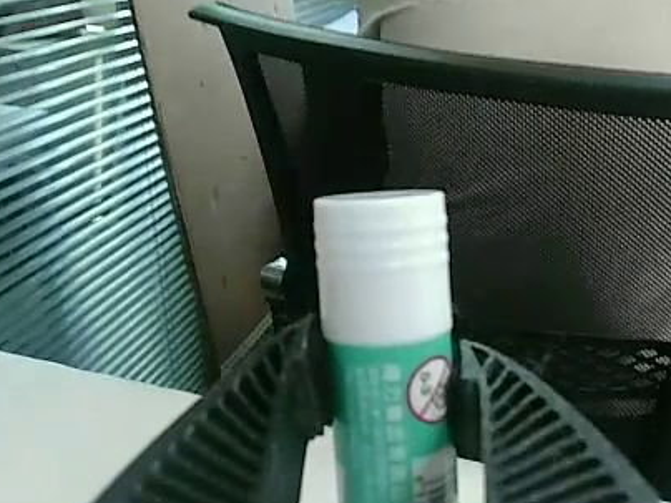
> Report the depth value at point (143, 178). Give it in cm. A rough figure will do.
It's 100cm away.
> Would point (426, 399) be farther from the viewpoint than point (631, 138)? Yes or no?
no
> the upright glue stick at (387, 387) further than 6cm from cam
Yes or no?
yes
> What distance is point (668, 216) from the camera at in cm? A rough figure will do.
It's 52cm away.
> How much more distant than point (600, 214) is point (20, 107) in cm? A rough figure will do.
Point (20, 107) sits 28cm further back.
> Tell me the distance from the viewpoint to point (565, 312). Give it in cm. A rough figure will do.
Somewhere near 60cm.
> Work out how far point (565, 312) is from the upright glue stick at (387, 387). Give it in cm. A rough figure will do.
I'd say 51cm.
